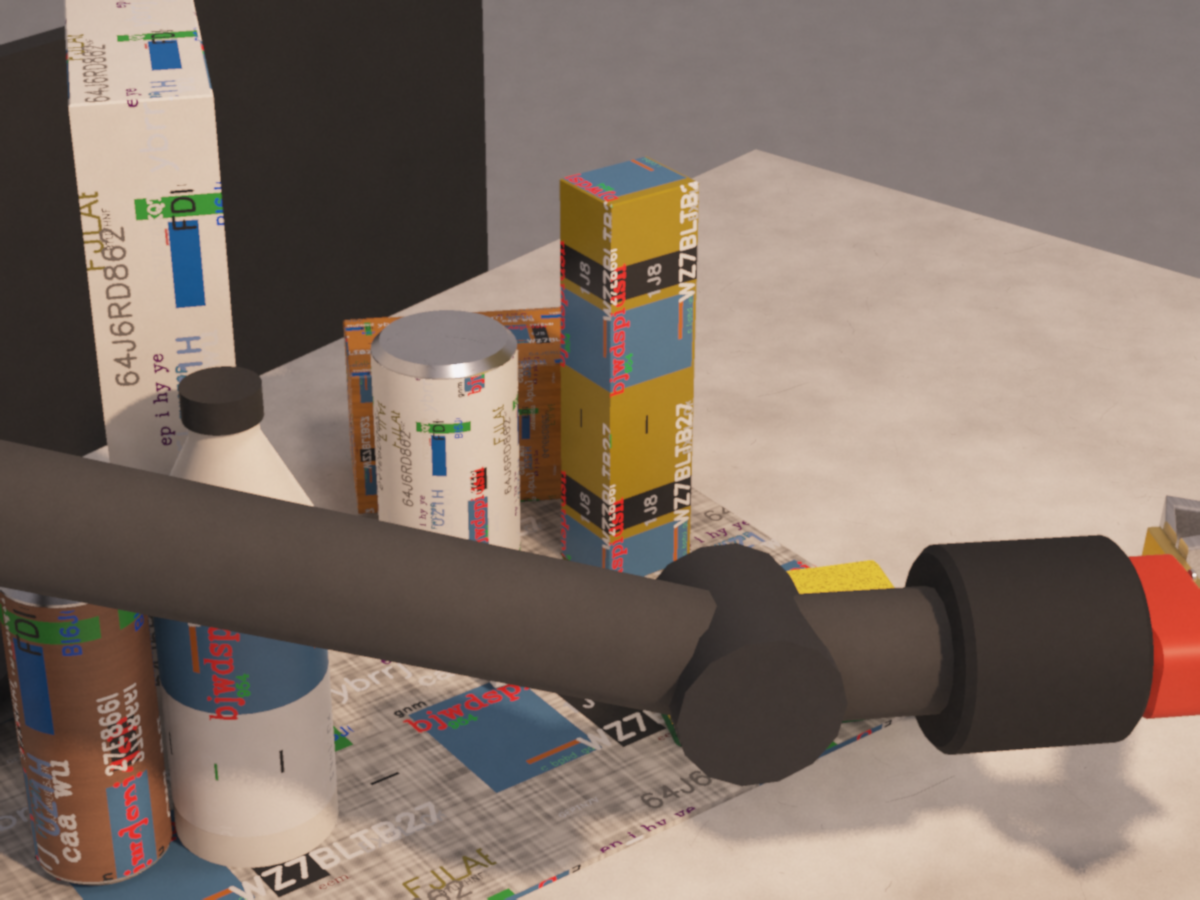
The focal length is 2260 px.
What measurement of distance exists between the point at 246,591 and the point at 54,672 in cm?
14.8

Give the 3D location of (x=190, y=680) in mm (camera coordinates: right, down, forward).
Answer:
(-153, 86, 842)

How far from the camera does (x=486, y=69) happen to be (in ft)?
11.788

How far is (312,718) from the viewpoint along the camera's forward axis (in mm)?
864

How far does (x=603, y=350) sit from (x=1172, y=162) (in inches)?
95.14

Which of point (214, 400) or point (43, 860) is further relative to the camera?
point (43, 860)

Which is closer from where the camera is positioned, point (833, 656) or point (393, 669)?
point (833, 656)

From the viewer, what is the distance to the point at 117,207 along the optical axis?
81.5 centimetres

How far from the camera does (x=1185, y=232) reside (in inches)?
118.87

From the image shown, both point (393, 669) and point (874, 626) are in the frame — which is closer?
point (874, 626)

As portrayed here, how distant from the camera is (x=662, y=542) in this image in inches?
41.97

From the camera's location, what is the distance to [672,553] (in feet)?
3.521

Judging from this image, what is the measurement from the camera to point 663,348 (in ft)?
3.335

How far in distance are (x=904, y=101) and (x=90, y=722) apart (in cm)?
279.2

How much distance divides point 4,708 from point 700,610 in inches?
13.49

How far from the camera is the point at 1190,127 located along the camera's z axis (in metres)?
3.372

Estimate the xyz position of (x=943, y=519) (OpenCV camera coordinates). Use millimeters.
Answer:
(171, 35, 1123)
